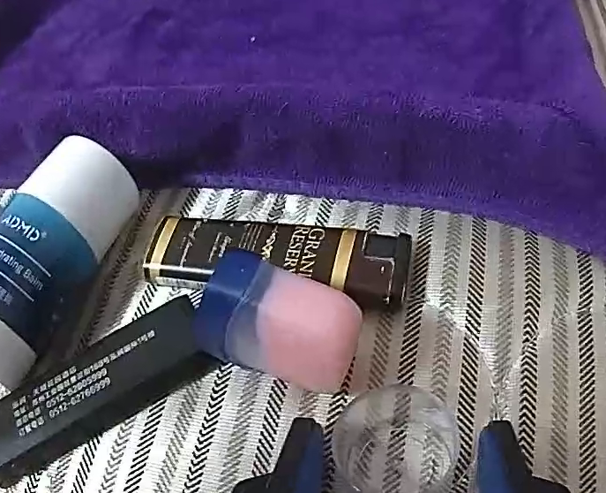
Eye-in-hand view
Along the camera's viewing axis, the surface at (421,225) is 161 mm out.
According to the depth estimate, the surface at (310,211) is 173 mm from the camera.
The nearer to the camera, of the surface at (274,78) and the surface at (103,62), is the surface at (274,78).
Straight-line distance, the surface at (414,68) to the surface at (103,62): 155 mm.
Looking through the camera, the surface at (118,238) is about 179 mm away.
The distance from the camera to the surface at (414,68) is 209 mm.
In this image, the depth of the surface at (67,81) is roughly 249 mm.
